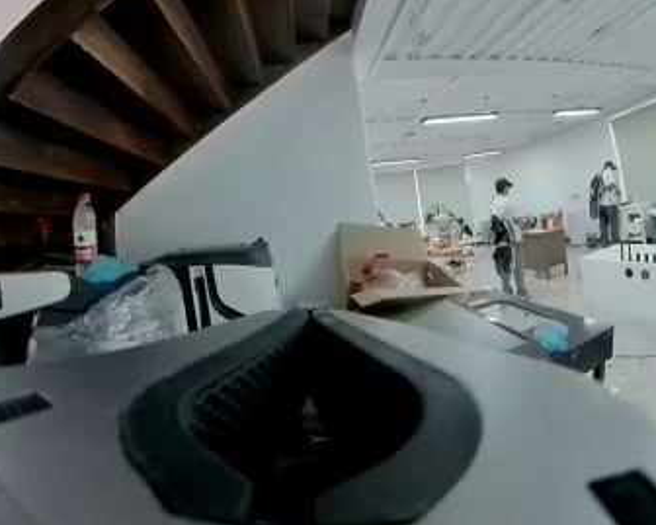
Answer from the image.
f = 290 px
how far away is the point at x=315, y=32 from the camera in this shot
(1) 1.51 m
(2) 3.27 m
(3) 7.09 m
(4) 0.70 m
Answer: 1
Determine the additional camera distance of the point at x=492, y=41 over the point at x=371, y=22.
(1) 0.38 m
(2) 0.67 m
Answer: 2
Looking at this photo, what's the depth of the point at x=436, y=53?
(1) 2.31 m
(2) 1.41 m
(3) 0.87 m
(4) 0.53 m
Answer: 1
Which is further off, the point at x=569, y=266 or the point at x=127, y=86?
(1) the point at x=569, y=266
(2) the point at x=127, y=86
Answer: 1
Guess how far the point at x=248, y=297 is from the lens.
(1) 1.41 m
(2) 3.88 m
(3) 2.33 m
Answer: 1
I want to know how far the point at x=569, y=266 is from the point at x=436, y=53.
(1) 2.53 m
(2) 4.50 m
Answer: 2
